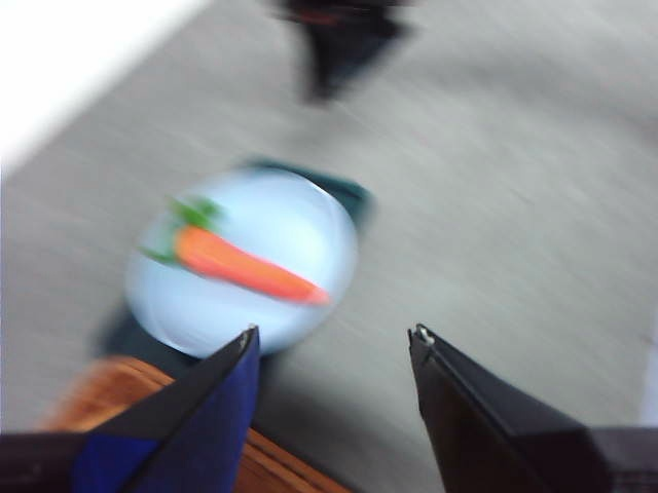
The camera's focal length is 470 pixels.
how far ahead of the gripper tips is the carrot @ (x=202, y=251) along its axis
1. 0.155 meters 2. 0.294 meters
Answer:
2
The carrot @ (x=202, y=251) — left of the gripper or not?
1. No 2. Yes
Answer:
2
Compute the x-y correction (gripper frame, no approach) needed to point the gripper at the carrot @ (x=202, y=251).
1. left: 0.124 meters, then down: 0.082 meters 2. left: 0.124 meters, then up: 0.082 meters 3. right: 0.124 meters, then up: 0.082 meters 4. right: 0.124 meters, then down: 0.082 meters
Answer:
1
